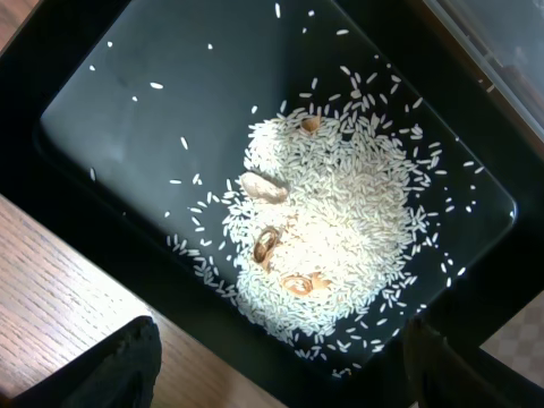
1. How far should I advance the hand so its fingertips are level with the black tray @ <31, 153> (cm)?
11.9 centimeters more.
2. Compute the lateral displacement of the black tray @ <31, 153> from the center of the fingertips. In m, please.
0.134 meters left, more or less.
